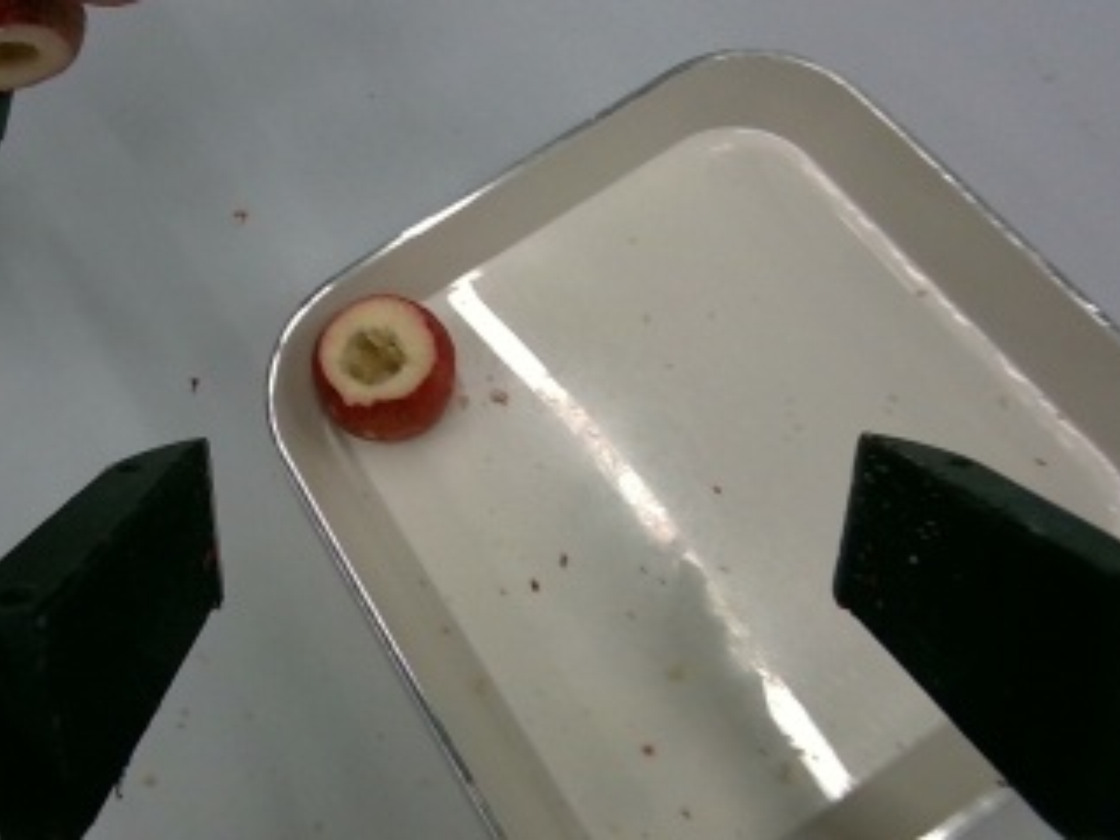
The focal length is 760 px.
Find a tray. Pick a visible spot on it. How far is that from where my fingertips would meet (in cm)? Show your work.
Where the fingertips would meet: pixel (517, 463), depth ≈ 11.2 cm
Tray: pixel (729, 288), depth ≈ 17.4 cm
Forward = object depth - fingertip depth = 17.4 - 11.2 = 6.2 cm
Right of the fingertips ≈ 5.4 cm
Down from the fingertips ≈ -3.6 cm
Distance = sqrt(forward^2 + right^2 + down^2) = sqrt(6.2^2 + 5.4^2 + (-3.6)^2) = 9.0 cm
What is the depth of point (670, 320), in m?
0.174
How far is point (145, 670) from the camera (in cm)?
7.5
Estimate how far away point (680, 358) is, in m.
0.171
